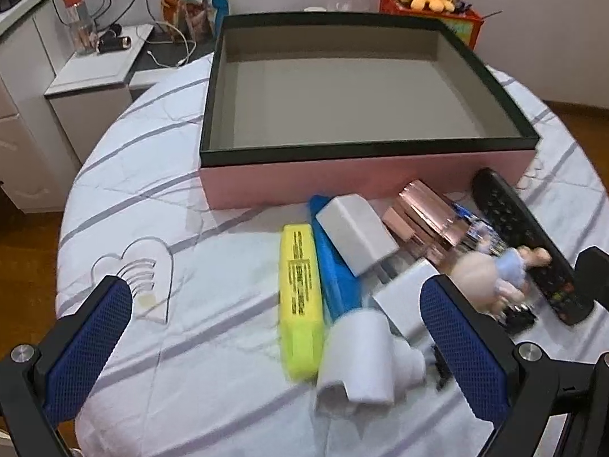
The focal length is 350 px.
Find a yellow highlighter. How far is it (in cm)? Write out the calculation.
Position in the image: (301, 322)
Endpoints: (280, 303), (321, 300)
Span in pixels = √((321 - 280)² + (303 - 300)²) = 41 px
True span ≈ 2.5 cm
Depth = focal length · true span / span in pixels = 350 · 2.5 / 41 = 21.3 cm
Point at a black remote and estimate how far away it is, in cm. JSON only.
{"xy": [496, 199], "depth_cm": 23.3}
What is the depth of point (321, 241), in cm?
23.2
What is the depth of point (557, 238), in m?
0.230
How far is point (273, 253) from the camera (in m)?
0.241
